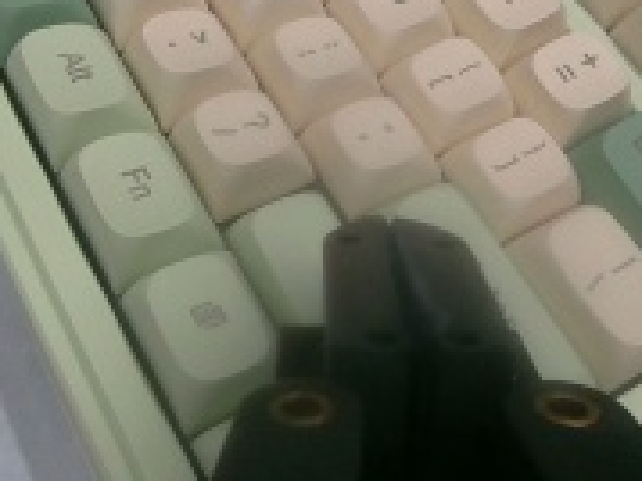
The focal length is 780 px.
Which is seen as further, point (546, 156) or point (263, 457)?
point (546, 156)

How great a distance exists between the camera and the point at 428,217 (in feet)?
0.40

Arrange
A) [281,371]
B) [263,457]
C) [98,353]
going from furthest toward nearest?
[98,353], [281,371], [263,457]

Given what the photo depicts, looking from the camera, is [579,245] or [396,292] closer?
[396,292]

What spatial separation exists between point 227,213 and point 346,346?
0.05 meters

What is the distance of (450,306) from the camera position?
8.0cm

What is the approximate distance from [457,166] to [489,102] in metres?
0.01

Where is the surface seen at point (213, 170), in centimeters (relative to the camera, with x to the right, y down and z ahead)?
(-1.6, -1.0, 11.8)

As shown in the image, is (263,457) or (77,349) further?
(77,349)

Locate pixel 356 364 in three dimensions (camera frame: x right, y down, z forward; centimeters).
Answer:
(0.4, 1.2, 7.7)

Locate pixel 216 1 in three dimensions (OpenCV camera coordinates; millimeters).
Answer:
(-18, -42, 138)

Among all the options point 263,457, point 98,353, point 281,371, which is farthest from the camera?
point 98,353

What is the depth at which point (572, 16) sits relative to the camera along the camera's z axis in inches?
5.74

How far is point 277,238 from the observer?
0.11 m

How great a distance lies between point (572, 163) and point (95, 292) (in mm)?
78

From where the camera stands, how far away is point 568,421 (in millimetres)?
70

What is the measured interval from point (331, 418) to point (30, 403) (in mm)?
72

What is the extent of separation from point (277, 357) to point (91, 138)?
48 millimetres

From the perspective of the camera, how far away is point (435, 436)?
0.249 ft

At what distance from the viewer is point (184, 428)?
10.4cm

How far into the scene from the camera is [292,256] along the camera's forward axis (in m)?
0.11

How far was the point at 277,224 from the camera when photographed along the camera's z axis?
0.377 ft

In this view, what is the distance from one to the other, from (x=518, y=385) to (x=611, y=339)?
43mm
